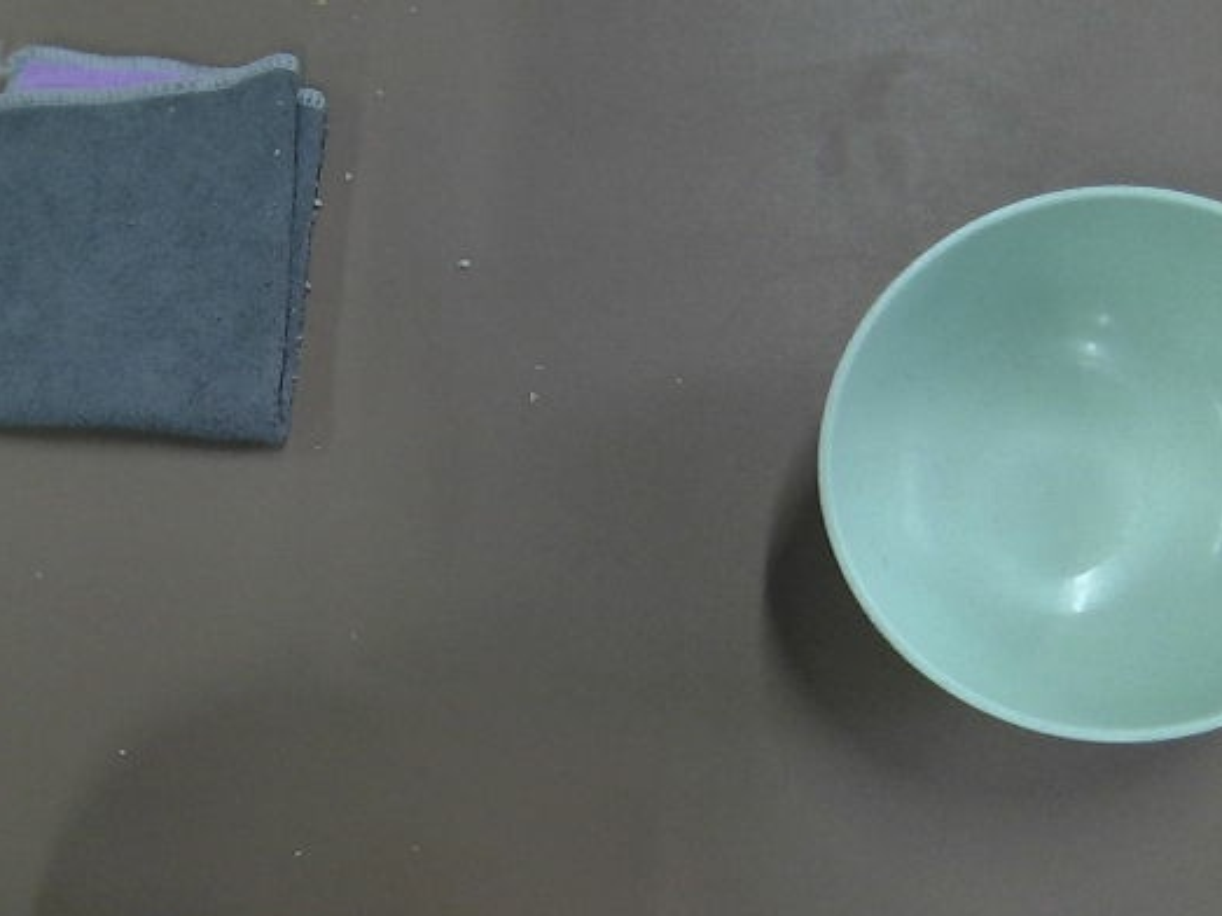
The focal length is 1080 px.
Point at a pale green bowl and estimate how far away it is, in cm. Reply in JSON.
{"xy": [1043, 445], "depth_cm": 31.1}
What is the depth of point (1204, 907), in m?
0.302
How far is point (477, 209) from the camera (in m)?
0.353
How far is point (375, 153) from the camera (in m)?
0.361
